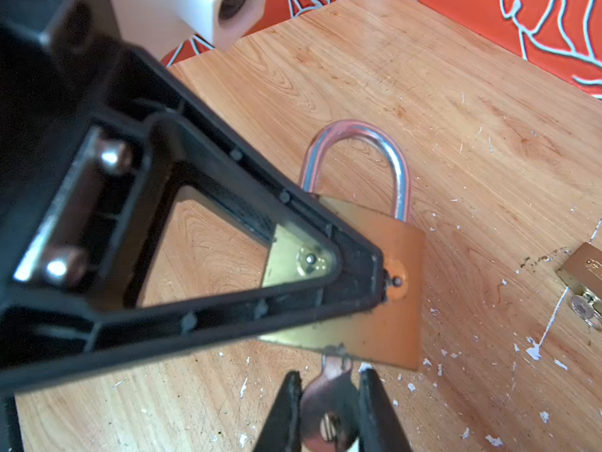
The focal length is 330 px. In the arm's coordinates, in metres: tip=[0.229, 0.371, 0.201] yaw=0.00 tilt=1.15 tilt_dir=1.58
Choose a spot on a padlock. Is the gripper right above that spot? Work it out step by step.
Padlock: at (376, 335)
Spot straight below the gripper: (331, 446)
Gap right in the picture ≈ 0.014 m
Gap up in the picture ≈ 0.008 m
Picture right, in the arm's axes = (cos(yaw), sin(yaw)) = (cos(0.00), sin(0.00)) = (1.000, 0.000)
Picture up, in the arm's axes = (-sin(yaw), cos(yaw)) = (0.000, 1.000)
Move = gap right · picture right + gap up · picture up = 0.014 · (1.000, 0.000) + 0.008 · (0.000, 1.000) = (0.014, 0.008) m
New position = tip + move = (0.229, 0.371) + (0.014, 0.008) = (0.243, 0.379) m
Length of the move = √(0.014² + 0.008²) = 0.016 m
Lined up (within 0.02 m)? 0.016 < 0.02, so yes
